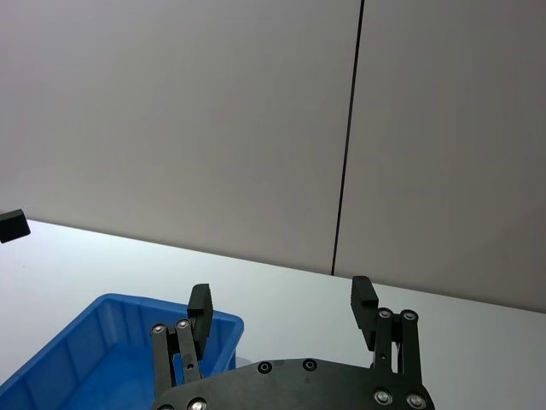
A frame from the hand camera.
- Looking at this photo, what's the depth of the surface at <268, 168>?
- 21.2 in
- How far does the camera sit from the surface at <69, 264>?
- 22.6 in
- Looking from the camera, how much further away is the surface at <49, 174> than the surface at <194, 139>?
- 4.3 in
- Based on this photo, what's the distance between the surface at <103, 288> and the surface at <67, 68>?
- 14.9 in
